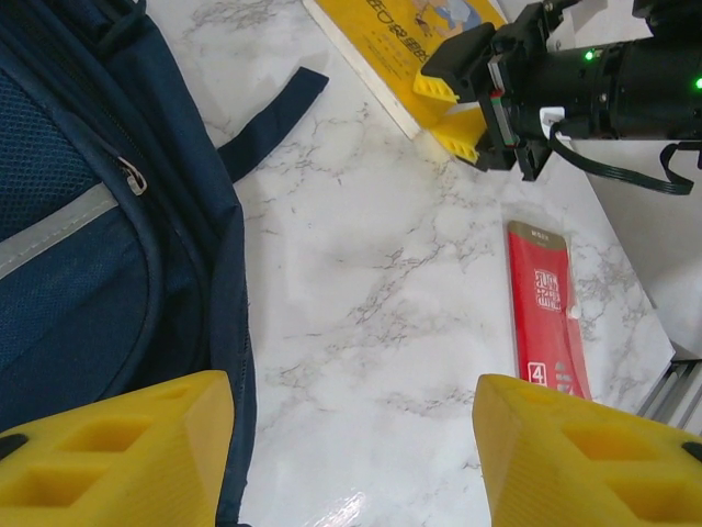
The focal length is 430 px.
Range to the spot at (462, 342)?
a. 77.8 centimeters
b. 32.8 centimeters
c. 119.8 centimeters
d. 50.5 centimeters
b.
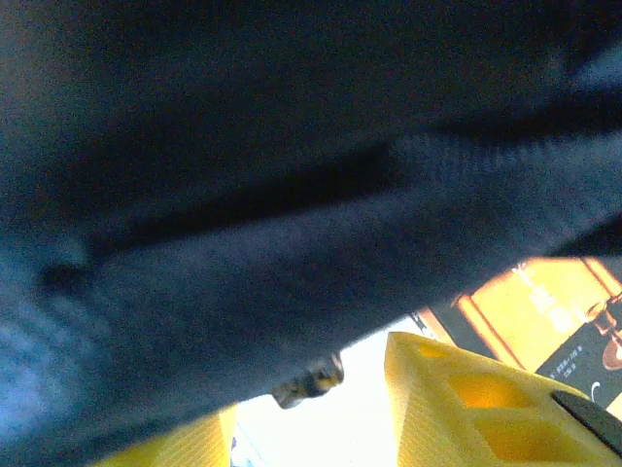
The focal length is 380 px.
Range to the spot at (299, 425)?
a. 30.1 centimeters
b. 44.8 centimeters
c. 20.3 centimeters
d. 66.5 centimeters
c.
